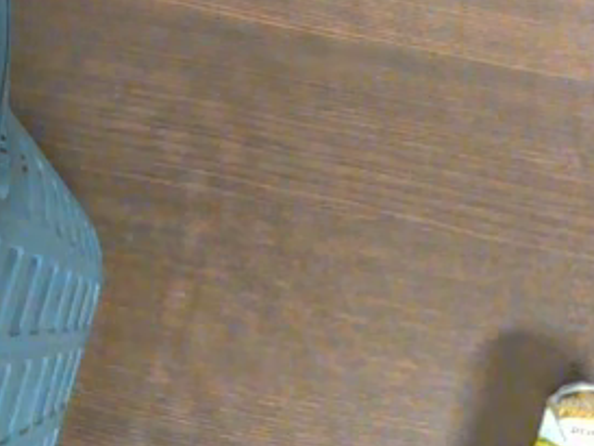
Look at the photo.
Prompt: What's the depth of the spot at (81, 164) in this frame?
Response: Roughly 0.41 metres.

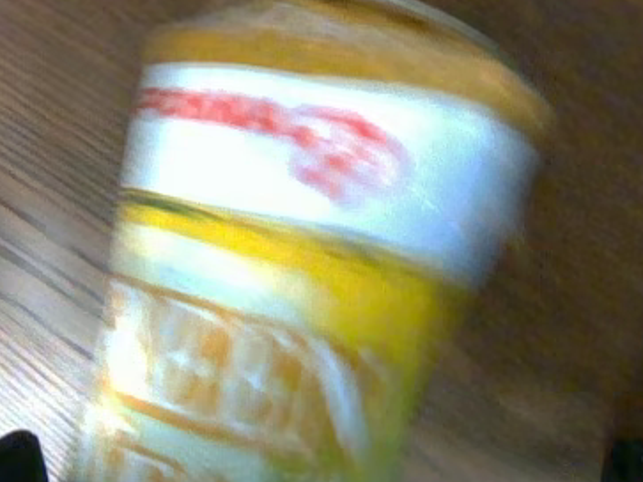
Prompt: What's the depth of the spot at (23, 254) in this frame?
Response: Roughly 0.14 metres.

